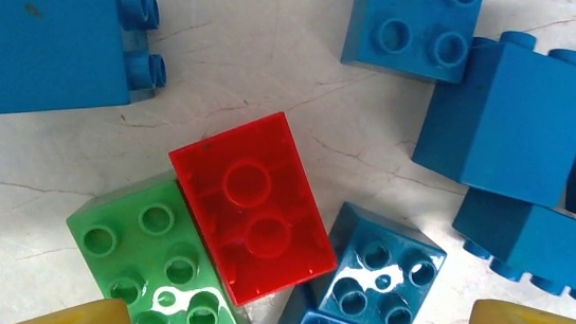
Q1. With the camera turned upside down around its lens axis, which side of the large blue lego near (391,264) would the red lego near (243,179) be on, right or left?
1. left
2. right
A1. 2.

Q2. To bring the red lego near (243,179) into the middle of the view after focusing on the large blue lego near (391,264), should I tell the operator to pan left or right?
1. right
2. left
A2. 2.

